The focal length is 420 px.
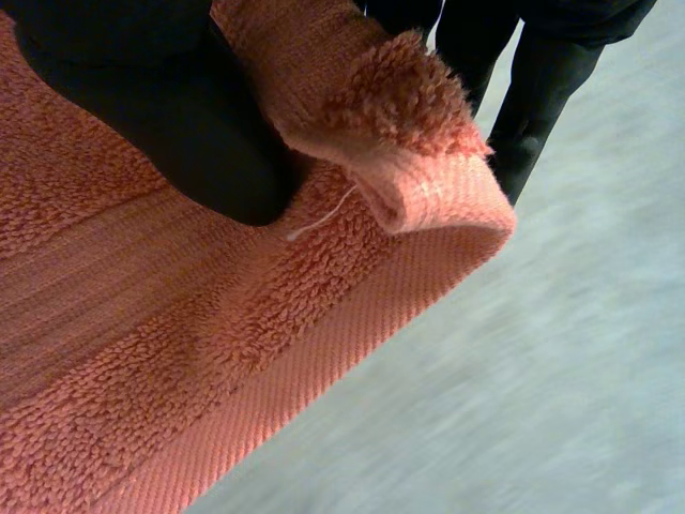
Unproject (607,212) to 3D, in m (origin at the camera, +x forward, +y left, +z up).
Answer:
(0.697, -0.448, 0.068)

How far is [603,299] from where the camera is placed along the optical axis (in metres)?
0.702

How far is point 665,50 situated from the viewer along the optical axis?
715 mm

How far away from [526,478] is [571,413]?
129 mm

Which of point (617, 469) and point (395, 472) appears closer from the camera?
point (395, 472)

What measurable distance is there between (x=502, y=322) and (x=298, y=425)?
1.120 feet

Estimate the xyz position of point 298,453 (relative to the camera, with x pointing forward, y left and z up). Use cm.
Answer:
(56.2, 5.4, -26.8)

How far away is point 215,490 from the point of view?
532 mm

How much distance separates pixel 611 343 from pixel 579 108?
39.5 cm

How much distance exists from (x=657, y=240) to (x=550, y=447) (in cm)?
40.3

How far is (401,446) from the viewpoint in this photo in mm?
606

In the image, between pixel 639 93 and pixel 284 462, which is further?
pixel 639 93

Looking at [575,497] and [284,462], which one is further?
[575,497]

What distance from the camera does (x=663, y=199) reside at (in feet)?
2.396

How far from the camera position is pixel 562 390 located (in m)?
0.686

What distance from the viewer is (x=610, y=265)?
0.704m

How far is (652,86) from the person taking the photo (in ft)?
2.332

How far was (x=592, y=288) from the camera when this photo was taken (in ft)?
2.281

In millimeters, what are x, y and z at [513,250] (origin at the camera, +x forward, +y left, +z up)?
(648, -269, 5)

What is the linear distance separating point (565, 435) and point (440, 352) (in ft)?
0.938

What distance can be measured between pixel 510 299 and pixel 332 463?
357mm
